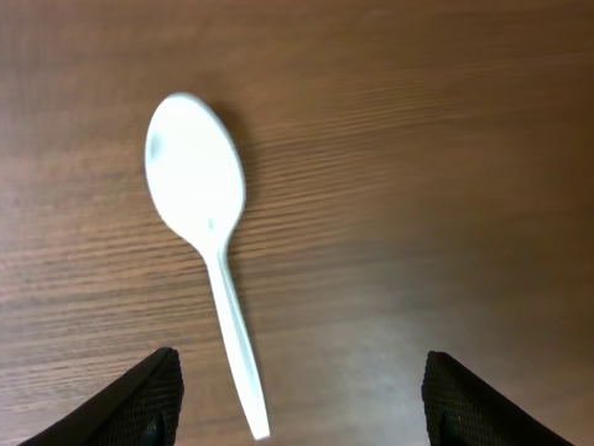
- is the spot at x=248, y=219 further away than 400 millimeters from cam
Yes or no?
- no
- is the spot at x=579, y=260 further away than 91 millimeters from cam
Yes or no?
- yes
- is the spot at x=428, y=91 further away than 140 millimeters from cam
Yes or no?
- yes
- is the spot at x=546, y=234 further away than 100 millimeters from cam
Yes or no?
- yes
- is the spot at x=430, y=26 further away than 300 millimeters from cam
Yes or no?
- no
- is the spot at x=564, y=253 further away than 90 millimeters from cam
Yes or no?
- yes
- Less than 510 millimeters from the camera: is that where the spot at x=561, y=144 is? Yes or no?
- yes
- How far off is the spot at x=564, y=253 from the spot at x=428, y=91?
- 121 millimeters
